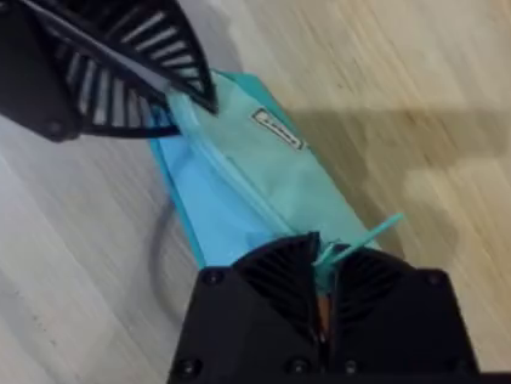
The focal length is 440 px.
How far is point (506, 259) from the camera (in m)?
0.303
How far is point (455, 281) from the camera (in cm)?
30.4
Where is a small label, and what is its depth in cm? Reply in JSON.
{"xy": [262, 118], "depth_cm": 22.4}
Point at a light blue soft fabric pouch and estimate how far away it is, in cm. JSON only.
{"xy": [255, 193], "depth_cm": 20.6}
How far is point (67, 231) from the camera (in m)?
0.292
